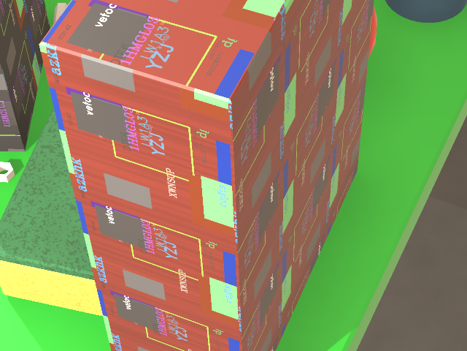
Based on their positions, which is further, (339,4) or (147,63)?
(339,4)

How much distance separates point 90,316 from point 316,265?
0.372ft

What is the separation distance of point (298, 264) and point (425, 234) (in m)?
0.923

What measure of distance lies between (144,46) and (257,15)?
37 millimetres

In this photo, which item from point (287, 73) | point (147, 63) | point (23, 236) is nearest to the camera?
point (147, 63)

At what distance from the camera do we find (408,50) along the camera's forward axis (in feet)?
2.092

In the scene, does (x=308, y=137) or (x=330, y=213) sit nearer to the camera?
(x=308, y=137)

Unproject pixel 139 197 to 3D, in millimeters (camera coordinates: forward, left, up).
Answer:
(394, 33, -8)

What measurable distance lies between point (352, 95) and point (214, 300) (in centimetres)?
13.1

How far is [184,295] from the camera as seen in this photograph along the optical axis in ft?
1.431

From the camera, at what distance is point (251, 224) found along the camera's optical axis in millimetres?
401

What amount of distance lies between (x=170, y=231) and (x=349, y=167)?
0.178 metres

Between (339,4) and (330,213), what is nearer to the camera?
(339,4)

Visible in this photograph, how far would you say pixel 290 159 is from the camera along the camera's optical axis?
428 millimetres

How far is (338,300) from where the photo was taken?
538 millimetres

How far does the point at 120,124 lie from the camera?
36.5 cm

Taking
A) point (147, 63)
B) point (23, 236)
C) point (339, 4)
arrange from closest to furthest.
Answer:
1. point (147, 63)
2. point (339, 4)
3. point (23, 236)

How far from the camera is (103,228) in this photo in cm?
42.2

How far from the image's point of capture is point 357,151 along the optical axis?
0.568 meters

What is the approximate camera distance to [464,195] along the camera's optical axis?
1.442 m

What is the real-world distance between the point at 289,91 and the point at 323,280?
0.567ft

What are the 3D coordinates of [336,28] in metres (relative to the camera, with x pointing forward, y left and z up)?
(0.434, -0.040, 0.057)

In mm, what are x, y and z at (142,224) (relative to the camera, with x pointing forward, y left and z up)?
(408, 33, -18)
